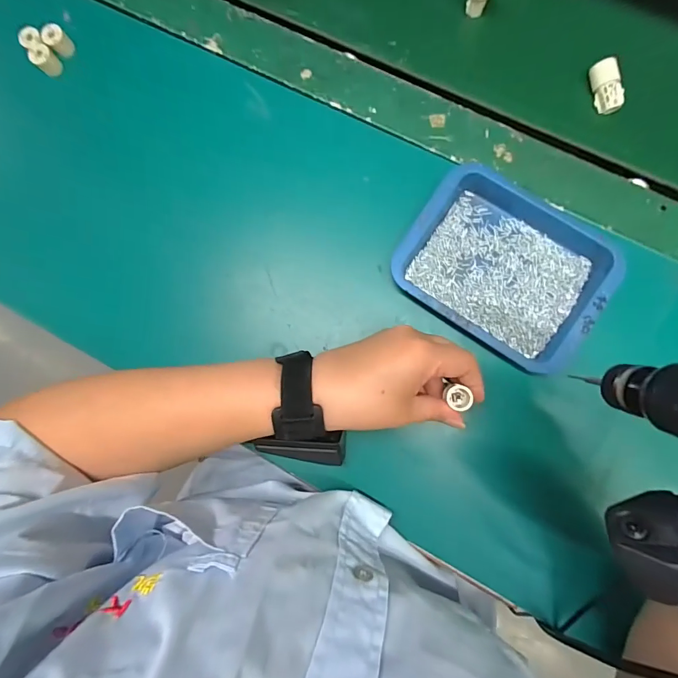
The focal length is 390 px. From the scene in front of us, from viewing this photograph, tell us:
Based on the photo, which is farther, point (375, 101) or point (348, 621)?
point (375, 101)

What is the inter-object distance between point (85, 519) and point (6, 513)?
1.86 inches

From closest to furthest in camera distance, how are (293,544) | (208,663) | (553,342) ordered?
(208,663) → (293,544) → (553,342)

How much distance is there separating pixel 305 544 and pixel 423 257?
234mm

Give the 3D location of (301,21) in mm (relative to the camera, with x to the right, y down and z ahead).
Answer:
(-35, -298, 367)

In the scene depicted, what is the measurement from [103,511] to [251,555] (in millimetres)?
114

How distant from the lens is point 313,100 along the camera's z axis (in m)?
0.355

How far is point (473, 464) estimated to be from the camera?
358mm

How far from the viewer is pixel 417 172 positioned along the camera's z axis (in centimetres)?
34.5

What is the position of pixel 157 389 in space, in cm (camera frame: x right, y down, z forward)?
(-13.5, 3.7, 28.9)

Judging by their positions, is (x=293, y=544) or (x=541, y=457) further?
(x=541, y=457)

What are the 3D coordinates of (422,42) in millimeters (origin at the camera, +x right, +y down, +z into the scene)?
(79, -279, 367)

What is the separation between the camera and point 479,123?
0.344 meters

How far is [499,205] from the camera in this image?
33.1 cm

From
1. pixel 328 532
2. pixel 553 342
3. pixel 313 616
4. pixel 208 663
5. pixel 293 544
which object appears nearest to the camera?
pixel 208 663

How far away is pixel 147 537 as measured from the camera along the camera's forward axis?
0.823 feet

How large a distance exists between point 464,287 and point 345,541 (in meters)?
0.216

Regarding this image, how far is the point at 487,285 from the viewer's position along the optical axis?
0.327 meters

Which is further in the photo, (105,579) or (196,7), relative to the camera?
(196,7)

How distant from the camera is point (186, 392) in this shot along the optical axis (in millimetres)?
291

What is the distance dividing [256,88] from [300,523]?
1.206 ft

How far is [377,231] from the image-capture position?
13.66 inches

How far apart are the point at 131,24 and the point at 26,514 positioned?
1.410ft
